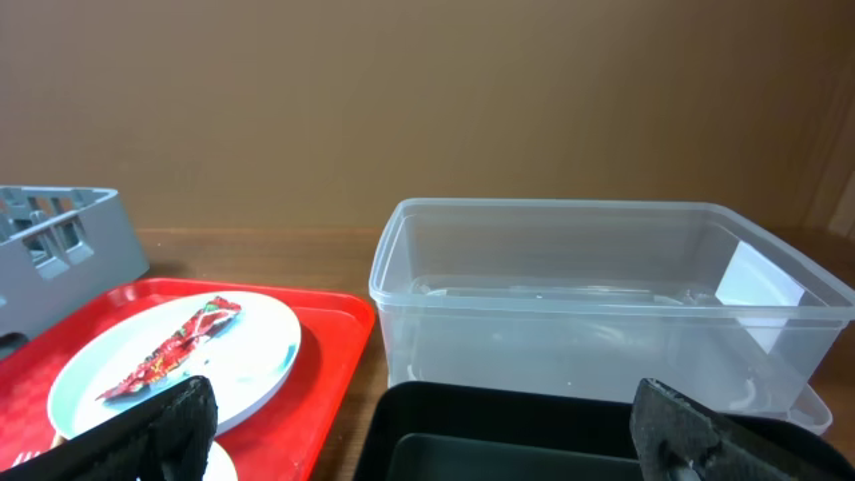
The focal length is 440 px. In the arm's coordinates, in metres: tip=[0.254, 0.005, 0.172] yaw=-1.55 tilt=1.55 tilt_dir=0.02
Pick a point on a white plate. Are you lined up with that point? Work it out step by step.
White plate: pixel (250, 353)
Going straight down, the gripper lands: below the image
Offset right in the image ≈ -0.151 m
Offset up in the image ≈ 0.220 m
Image right, in the arm's axes = (cos(yaw), sin(yaw)) = (cos(-1.55), sin(-1.55)) = (0.021, -1.000)
Image up, in the arm's axes = (-sin(yaw), cos(yaw)) = (1.000, 0.021)
Move = offset right · image right + offset up · image up = -0.151 · (0.021, -1.000) + 0.220 · (1.000, 0.021) = (0.217, 0.156) m
New position = tip + move = (0.254, 0.005) + (0.217, 0.156) = (0.471, 0.161) m
Distance to move = √(0.217² + 0.156²) = 0.267 m
Lined up (within 0.02 m)? 0.267 ≥ 0.02, so no
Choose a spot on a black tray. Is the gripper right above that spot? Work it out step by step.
Black tray: pixel (452, 433)
Going straight down, the gripper lands: below the image
Offset right in the image ≈ 0.017 m
Offset up in the image ≈ 0.145 m
Image right, in the arm's axes = (cos(yaw), sin(yaw)) = (cos(-1.55), sin(-1.55)) = (0.021, -1.000)
Image up, in the arm's axes = (-sin(yaw), cos(yaw)) = (1.000, 0.021)
Move = offset right · image right + offset up · image up = 0.017 · (0.021, -1.000) + 0.145 · (1.000, 0.021) = (0.145, -0.014) m
New position = tip + move = (0.254, 0.005) + (0.145, -0.014) = (0.399, -0.009) m
Distance to move = √(0.145² + (-0.014)²) = 0.146 m
Lined up (within 0.02 m)? 0.146 ≥ 0.02, so no
